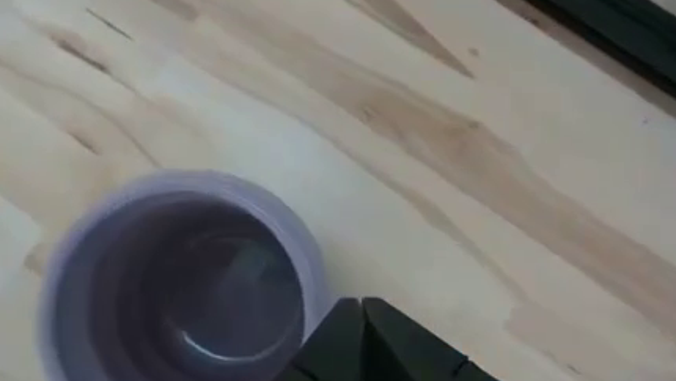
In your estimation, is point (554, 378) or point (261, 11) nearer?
point (554, 378)

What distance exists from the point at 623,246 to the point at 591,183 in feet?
0.11

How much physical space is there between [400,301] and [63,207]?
6.75 inches

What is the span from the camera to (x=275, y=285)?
234 millimetres

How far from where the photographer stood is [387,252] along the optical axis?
246 mm

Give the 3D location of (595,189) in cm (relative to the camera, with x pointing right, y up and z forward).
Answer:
(12.3, 0.0, 25.3)

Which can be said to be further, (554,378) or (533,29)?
(533,29)

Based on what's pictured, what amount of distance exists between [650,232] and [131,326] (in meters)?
0.24

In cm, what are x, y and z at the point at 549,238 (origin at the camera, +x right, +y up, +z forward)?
(10.1, -2.3, 24.9)

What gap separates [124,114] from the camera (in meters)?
0.25

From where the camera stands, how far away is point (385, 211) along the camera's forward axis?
0.25m

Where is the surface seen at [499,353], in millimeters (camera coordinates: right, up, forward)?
(76, -77, 241)

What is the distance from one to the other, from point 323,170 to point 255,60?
0.07 meters

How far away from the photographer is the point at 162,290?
21.3 cm

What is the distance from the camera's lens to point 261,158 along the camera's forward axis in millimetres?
250

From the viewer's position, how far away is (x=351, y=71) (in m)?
0.26

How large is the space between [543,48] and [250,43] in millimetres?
145

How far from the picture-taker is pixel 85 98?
25.2 centimetres

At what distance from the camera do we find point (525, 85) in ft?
0.85

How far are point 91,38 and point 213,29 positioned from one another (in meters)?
0.06
